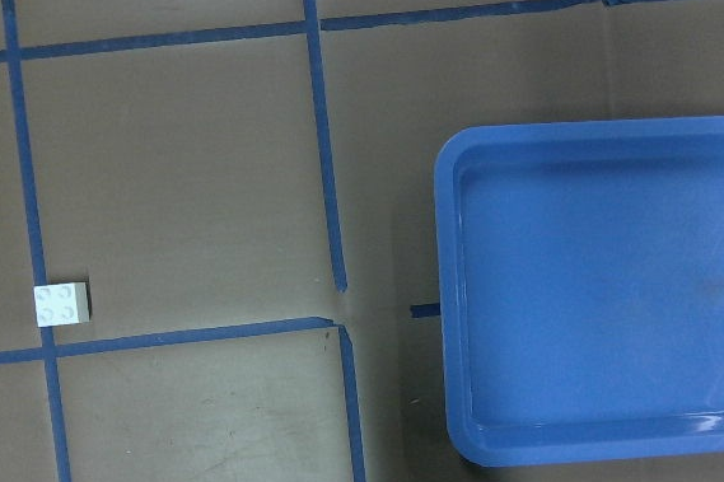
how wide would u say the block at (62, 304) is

0.043 m

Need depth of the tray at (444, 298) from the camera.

0.456 m

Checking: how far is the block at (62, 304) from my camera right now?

0.475 m

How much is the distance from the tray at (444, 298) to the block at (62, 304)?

0.307 m

